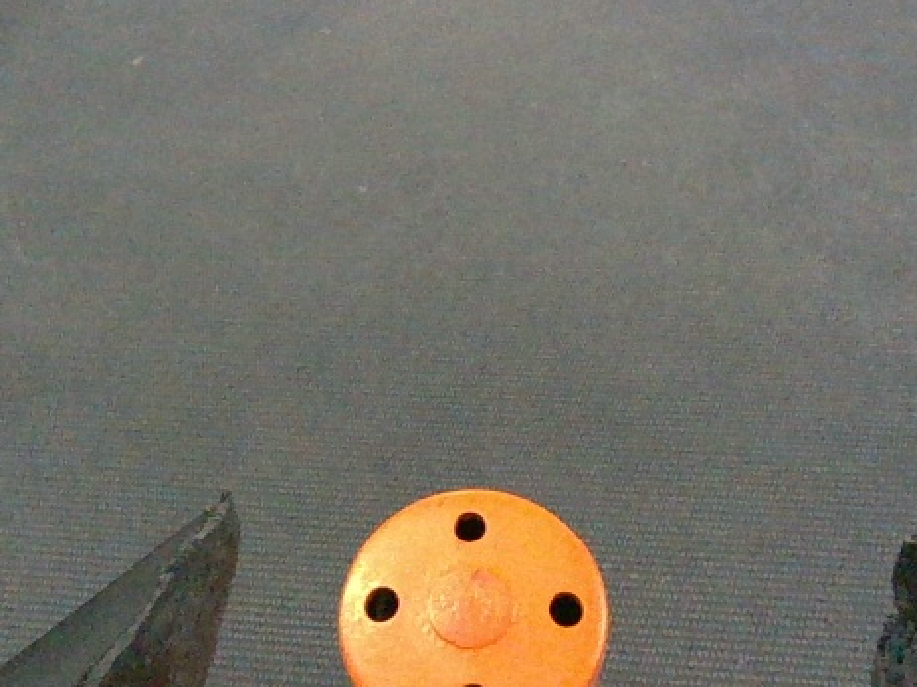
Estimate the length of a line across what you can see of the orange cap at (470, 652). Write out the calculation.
Physical size: about 4.3 cm
Edge pixels: (341, 652), (605, 652)
Apparent size = 605 - 341 = 264 px
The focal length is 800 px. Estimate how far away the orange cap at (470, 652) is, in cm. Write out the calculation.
Distance from the camera = focal length * physical size / apparent size = 800 * 4.3 / 264 = 13.0 cm
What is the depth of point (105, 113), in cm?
42.0
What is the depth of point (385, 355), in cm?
28.6
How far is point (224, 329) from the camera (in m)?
0.300
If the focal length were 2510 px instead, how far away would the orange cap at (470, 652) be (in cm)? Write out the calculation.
Distance from the camera = focal length * physical size / apparent size = 2510 * 4.3 / 264 = 40.9 cm
